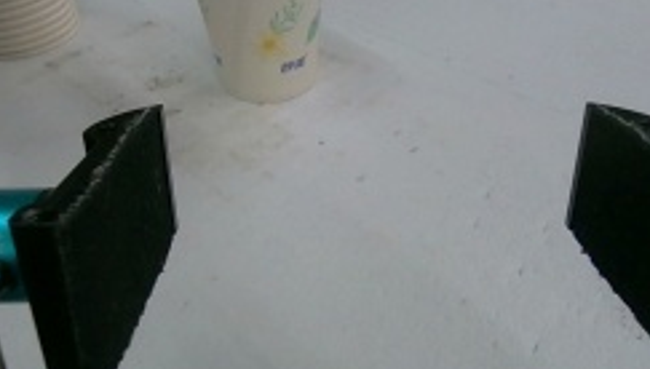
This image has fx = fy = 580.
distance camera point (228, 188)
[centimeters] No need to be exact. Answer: 26 centimeters
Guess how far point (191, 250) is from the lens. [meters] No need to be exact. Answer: 0.23 meters
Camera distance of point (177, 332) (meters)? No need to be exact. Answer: 0.21 meters
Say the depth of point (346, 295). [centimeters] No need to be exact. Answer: 22 centimeters
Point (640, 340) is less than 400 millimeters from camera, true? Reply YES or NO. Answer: YES
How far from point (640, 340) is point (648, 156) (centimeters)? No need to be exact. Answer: 14 centimeters
